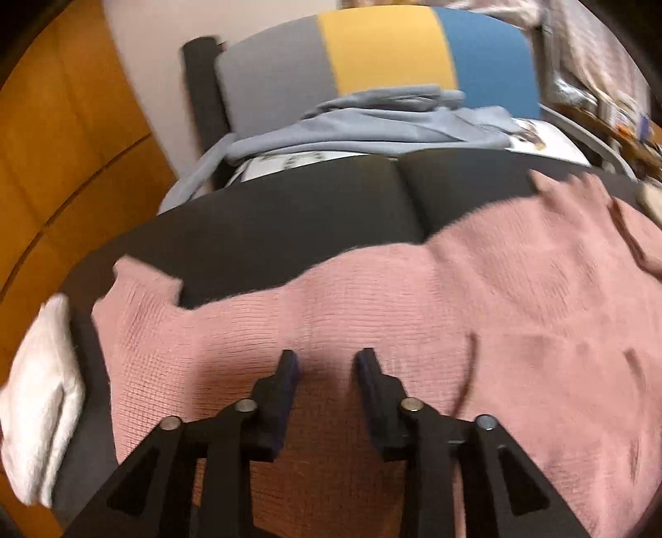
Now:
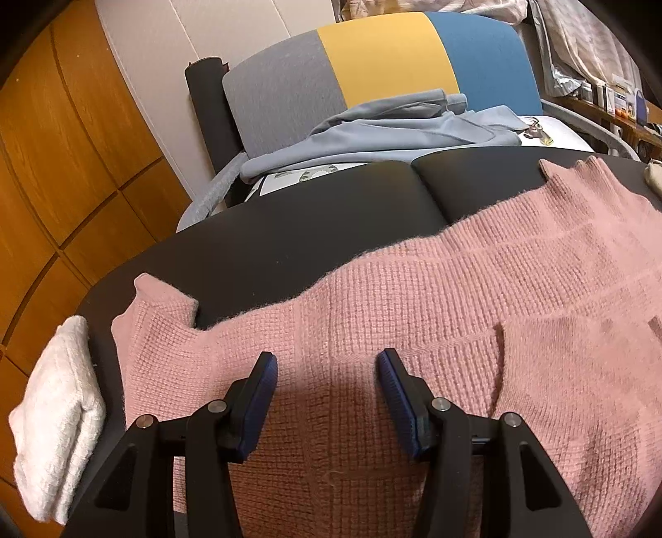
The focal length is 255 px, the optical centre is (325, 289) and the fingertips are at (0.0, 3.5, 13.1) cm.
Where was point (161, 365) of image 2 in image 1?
[147, 342]
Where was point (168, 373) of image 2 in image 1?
[154, 350]
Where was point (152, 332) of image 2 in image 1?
[141, 310]
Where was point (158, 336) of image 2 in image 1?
[146, 314]
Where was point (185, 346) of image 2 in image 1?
[170, 324]
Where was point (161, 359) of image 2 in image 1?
[148, 337]
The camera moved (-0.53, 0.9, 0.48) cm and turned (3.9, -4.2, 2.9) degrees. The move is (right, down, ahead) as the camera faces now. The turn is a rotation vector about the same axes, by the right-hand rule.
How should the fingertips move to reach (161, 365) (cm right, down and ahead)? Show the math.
Match in image 1: (147, 342)
Lens distortion: too large to triangulate
Estimated depth ≈ 14.1 cm
Right of the camera ≈ -11.2 cm
Down from the camera ≈ 5.2 cm
Offset = (right, down, depth) - fingertips = (-11.2, 5.2, 14.1) - (0.0, 3.5, 13.1) = (-11.2, 1.7, 1.0) cm
Between the fingers? no
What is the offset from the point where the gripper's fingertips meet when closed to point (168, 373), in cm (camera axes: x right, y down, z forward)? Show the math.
Match in image 1: (154, 350)
Lens distortion: too large to triangulate
Estimated depth ≈ 14.0 cm
Right of the camera ≈ -10.5 cm
Down from the camera ≈ 5.6 cm
Offset = (right, down, depth) - fingertips = (-10.5, 5.6, 14.0) - (0.0, 3.5, 13.1) = (-10.5, 2.1, 0.9) cm
Between the fingers? no
